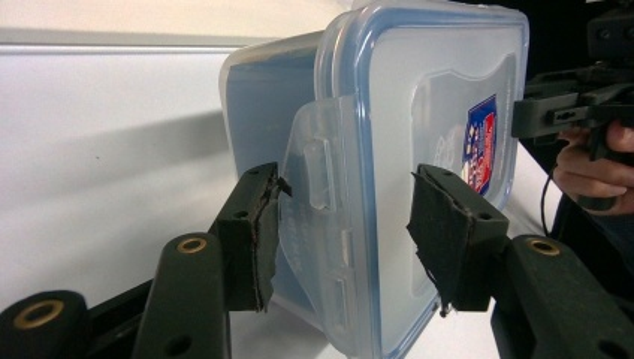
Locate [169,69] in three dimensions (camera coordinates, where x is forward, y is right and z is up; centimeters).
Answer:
(20.8, -9.5, 7.1)

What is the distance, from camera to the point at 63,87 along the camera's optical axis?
0.164 meters

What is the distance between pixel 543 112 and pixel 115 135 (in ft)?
0.805

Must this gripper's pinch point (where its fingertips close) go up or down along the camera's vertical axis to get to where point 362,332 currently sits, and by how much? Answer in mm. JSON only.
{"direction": "down", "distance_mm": 48}

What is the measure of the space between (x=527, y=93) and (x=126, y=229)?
28.6cm

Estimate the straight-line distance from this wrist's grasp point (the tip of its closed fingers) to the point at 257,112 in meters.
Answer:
0.043

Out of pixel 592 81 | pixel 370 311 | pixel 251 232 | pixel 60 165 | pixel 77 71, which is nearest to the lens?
pixel 251 232

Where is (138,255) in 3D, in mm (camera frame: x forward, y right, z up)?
(141, -78, -33)

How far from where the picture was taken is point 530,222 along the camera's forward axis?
363 mm

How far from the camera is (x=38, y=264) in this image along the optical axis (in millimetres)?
122

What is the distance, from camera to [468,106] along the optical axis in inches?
6.58

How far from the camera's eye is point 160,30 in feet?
0.682

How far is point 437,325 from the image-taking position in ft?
0.690

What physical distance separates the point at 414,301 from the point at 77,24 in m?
0.224

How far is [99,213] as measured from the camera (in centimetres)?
14.2

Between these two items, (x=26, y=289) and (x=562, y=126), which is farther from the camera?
(x=562, y=126)

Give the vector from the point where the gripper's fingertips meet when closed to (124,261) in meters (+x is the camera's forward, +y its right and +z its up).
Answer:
(0.026, -0.092, -0.033)

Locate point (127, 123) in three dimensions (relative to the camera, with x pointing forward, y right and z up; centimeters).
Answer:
(17.2, -10.1, 3.0)

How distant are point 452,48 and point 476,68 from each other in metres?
0.044

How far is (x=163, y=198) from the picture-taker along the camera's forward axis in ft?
0.526

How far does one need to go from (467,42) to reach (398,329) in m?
0.128

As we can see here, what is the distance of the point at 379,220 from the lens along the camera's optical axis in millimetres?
99

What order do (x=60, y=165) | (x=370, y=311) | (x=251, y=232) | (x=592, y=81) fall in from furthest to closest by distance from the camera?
(x=592, y=81)
(x=60, y=165)
(x=370, y=311)
(x=251, y=232)

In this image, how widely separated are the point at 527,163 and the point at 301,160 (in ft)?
1.562

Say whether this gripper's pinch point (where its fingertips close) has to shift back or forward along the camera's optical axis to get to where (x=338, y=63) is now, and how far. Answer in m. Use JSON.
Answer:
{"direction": "back", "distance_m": 0.029}

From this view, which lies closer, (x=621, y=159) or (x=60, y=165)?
(x=60, y=165)

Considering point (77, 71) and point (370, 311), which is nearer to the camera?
point (370, 311)
